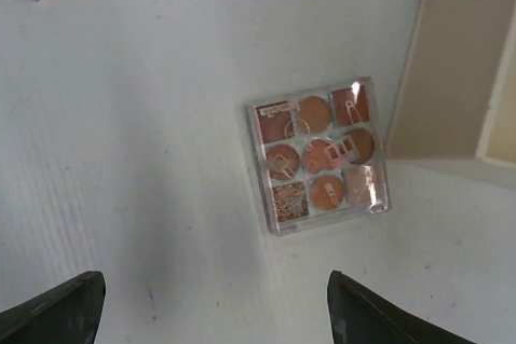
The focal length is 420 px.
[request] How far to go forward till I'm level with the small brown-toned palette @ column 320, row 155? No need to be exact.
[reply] Still 9 centimetres.
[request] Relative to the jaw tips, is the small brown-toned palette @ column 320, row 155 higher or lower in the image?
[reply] In the image, the small brown-toned palette @ column 320, row 155 appears higher than the jaw tips.
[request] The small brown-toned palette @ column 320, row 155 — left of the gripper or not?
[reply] No.
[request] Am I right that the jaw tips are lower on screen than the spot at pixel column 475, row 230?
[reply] Yes.
